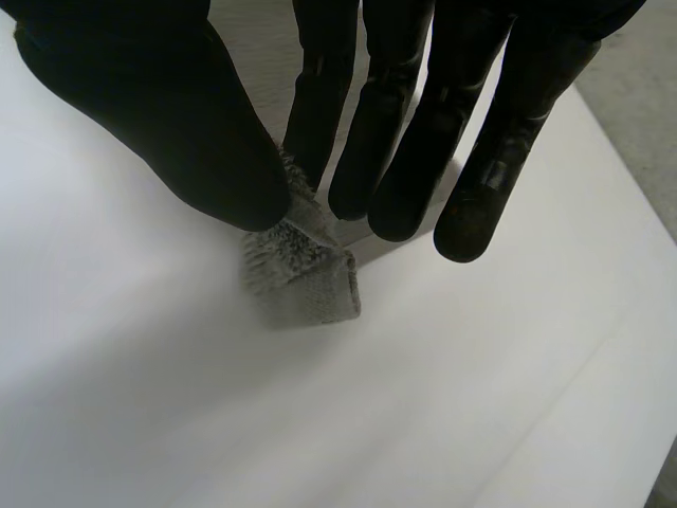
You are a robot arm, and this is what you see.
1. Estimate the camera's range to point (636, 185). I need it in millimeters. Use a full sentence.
From where the picture was taken, point (636, 185) is about 620 millimeters away.
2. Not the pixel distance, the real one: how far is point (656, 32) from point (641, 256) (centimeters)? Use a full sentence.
The segment joining point (656, 32) and point (641, 256) has a length of 30.3 centimeters.
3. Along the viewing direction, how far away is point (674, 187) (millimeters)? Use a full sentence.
The camera sees point (674, 187) at a depth of 597 millimeters.
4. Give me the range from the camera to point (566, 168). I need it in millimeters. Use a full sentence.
From the lens, point (566, 168) is about 545 millimeters away.
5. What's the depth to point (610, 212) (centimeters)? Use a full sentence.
From the lens, point (610, 212) is about 55.7 centimeters away.
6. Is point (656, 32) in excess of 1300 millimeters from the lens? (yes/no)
no
